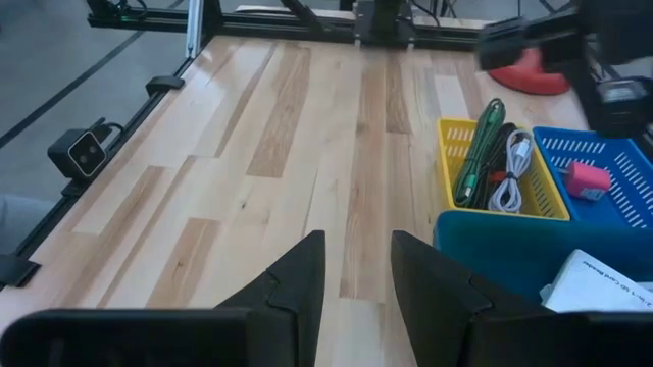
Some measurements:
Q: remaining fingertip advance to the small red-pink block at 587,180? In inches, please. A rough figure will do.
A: About 11 inches
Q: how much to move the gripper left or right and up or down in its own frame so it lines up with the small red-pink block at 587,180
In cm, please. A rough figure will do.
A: 29 centimetres to the right / 7 centimetres down
